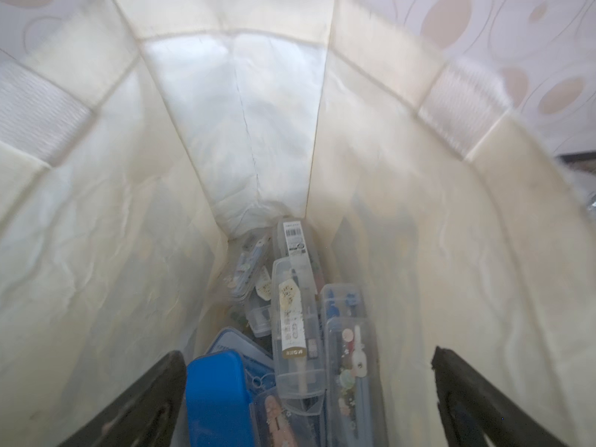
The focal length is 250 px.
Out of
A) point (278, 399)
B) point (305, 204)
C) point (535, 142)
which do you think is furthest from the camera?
point (305, 204)

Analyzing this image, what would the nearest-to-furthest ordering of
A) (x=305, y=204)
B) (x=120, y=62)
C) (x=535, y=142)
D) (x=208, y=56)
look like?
1. (x=535, y=142)
2. (x=120, y=62)
3. (x=208, y=56)
4. (x=305, y=204)

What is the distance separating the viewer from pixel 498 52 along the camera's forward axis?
0.320 metres

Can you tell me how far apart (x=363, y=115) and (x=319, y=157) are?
0.079 m

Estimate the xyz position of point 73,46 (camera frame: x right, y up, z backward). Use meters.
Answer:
(-0.116, 0.086, -0.134)

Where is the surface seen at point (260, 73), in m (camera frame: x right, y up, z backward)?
(-0.028, 0.108, -0.194)

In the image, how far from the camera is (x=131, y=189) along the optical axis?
0.548 ft

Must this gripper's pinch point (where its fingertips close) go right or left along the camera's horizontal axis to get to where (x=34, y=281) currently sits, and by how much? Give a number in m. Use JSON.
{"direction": "left", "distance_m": 0.124}

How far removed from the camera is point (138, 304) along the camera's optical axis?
184mm

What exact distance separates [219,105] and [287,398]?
0.246m

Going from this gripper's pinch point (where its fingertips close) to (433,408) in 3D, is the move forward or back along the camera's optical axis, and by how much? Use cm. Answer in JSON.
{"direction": "forward", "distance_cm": 5.0}

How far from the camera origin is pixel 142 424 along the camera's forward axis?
7.4 cm

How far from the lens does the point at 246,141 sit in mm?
252

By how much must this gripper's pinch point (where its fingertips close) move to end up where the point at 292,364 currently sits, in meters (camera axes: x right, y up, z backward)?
(-0.009, -0.070, -0.133)

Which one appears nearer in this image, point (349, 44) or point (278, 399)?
point (349, 44)

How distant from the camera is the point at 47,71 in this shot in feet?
0.416

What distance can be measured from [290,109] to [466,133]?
0.462 ft

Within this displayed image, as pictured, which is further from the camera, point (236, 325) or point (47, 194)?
point (236, 325)

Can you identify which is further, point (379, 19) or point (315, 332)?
point (315, 332)

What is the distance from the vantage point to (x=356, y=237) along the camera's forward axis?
0.847 ft

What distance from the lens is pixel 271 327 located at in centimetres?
26.2

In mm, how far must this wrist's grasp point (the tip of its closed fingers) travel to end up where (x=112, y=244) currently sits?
138

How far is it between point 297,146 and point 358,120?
8.5 centimetres

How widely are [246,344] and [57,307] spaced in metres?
0.175

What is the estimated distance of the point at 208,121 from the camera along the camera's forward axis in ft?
0.727

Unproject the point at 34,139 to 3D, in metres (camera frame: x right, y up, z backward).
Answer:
(-0.122, 0.037, -0.122)

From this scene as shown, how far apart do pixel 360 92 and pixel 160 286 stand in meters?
0.204
